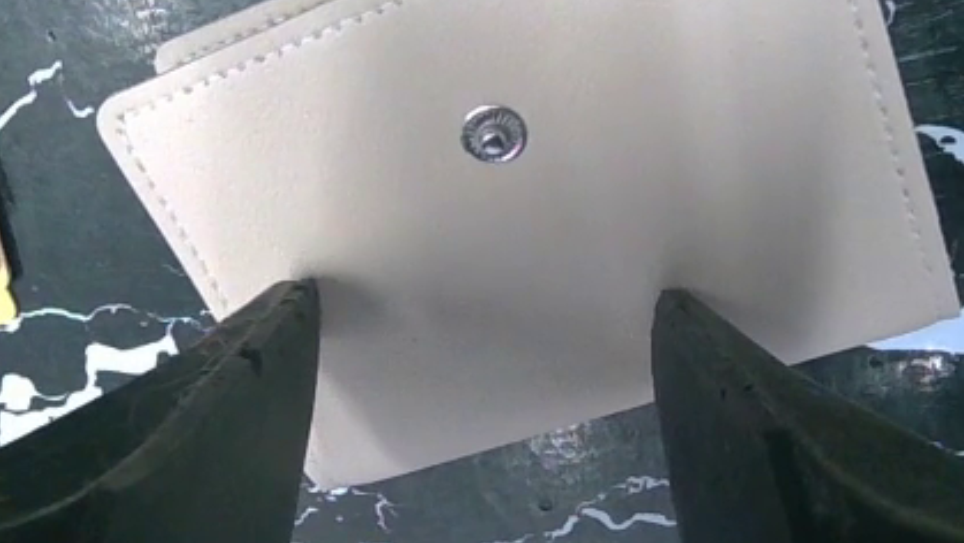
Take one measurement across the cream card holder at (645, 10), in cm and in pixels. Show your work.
Physical size ≈ 10.4 cm
Edges: (180, 256), (890, 53)
Apparent size = √((890 − 180)² + (256 − 53)²) = 738 px
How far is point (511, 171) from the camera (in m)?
0.138
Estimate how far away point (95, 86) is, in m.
0.162
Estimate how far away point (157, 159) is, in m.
0.143
